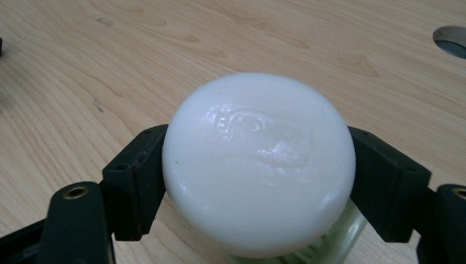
- Determine whether the round white soap bar is wider than 0.13 m. True or false?
= False.
- So how far away from us is the round white soap bar in this picture, in m? Just the number.
= 0.072
